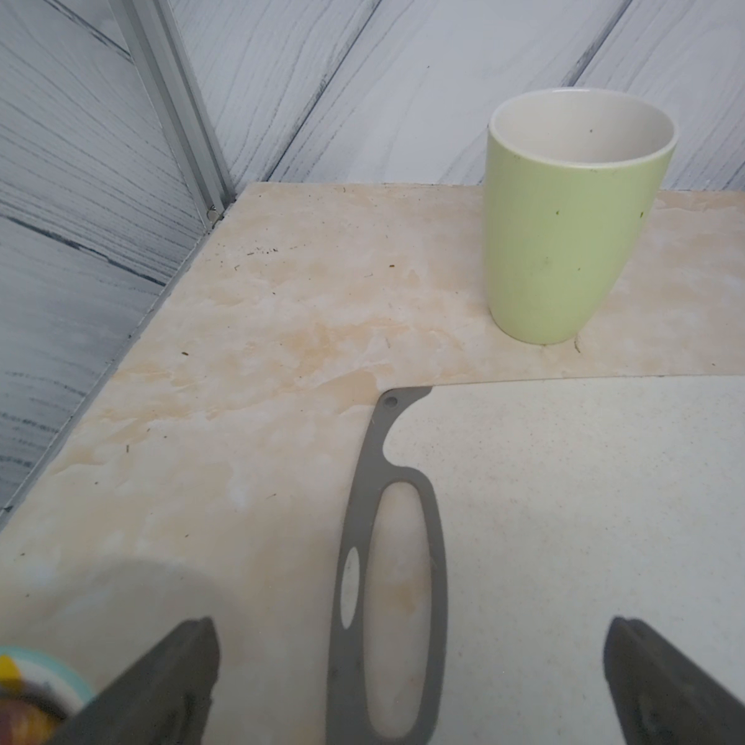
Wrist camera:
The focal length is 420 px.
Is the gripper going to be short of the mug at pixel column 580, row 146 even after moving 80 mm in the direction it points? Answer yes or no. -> Yes
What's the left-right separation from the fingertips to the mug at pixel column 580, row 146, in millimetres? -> Right: 92 mm
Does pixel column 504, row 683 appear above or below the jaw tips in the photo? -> Below
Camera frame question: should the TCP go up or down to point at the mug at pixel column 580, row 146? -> Up
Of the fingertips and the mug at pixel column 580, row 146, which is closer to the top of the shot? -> The mug at pixel column 580, row 146
